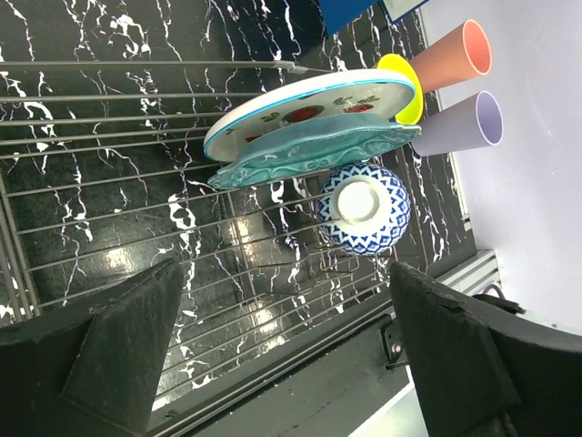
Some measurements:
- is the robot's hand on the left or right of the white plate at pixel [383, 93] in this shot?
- Left
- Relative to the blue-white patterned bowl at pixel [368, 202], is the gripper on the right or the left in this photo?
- Left
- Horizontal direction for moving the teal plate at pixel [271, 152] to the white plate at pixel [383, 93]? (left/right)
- Right
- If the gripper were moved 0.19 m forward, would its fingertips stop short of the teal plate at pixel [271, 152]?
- No
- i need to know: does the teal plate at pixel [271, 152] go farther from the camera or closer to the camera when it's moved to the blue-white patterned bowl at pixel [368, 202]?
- Farther
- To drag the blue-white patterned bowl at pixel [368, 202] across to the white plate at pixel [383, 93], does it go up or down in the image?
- Up
